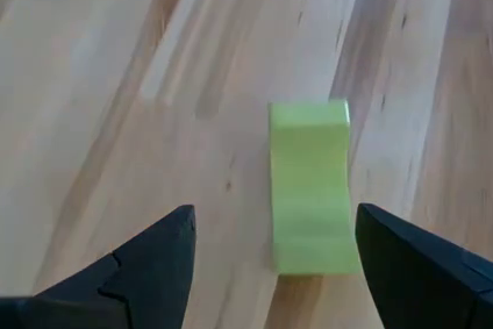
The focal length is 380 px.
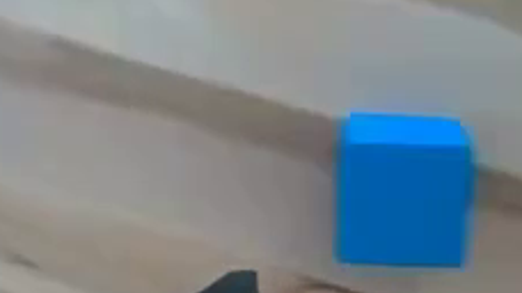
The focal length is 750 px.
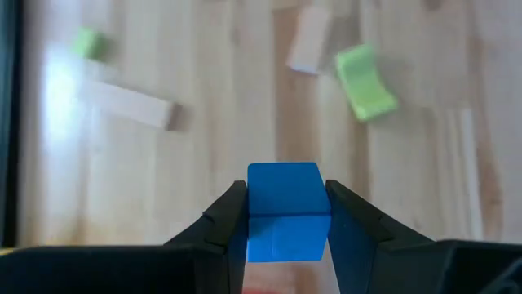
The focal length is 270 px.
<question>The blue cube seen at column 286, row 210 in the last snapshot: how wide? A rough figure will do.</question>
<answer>About 28 millimeters, judging by the image.</answer>
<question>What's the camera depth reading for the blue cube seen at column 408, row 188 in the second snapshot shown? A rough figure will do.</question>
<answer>About 172 millimeters.</answer>
